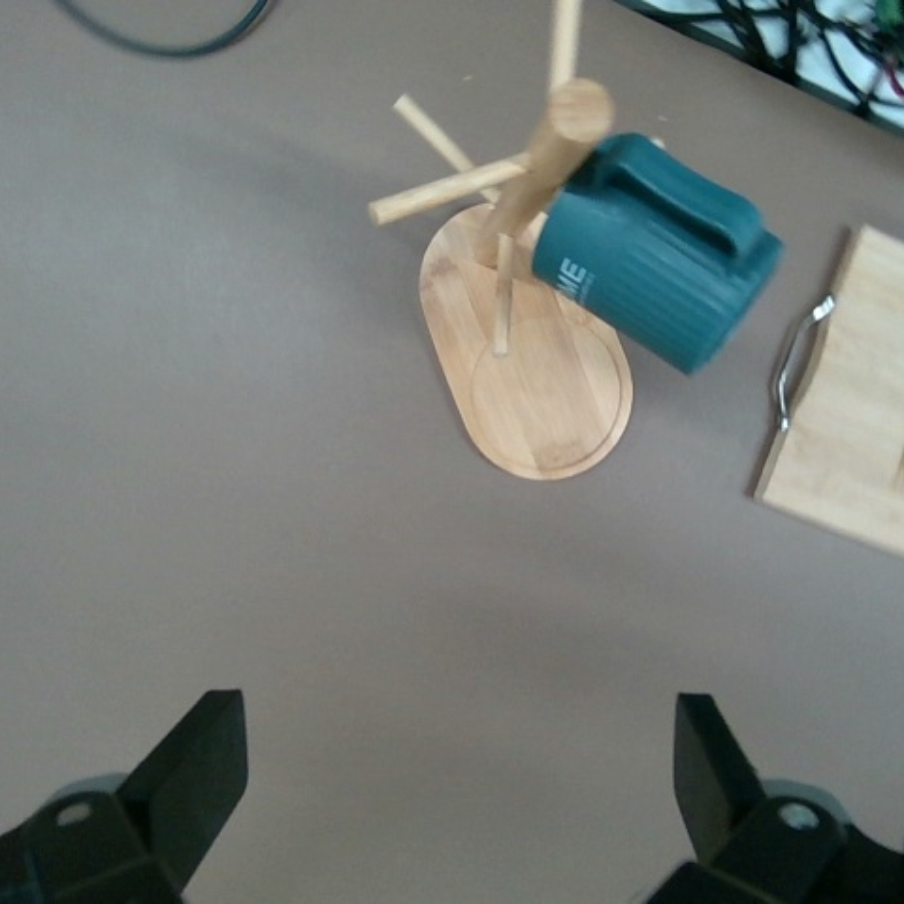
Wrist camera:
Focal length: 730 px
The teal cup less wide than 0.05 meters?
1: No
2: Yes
1
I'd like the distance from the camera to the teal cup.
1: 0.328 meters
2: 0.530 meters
1
